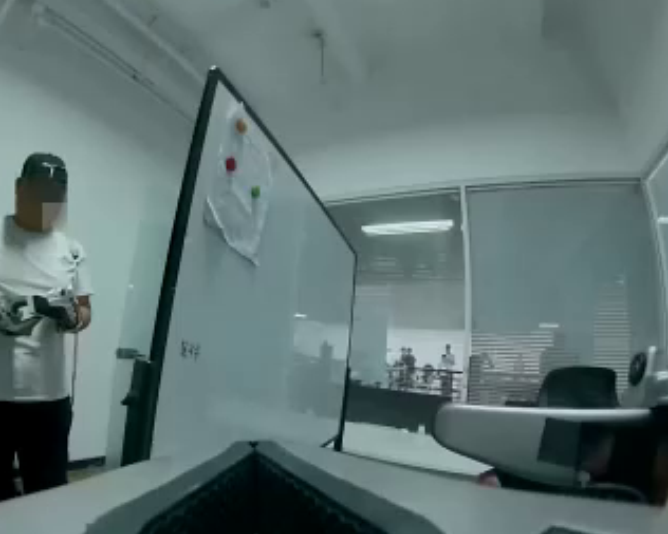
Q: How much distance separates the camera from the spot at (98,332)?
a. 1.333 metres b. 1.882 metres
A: b. 1.882 metres
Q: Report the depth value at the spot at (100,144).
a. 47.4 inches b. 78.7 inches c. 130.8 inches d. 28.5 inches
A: b. 78.7 inches
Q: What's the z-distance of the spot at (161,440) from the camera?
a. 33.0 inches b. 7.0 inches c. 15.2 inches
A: c. 15.2 inches
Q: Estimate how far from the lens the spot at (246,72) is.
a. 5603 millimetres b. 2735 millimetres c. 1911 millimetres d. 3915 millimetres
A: b. 2735 millimetres
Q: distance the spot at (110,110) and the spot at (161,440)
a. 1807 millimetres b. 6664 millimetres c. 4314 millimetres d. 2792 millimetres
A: d. 2792 millimetres
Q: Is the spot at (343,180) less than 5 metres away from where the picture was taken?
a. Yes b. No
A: a. Yes
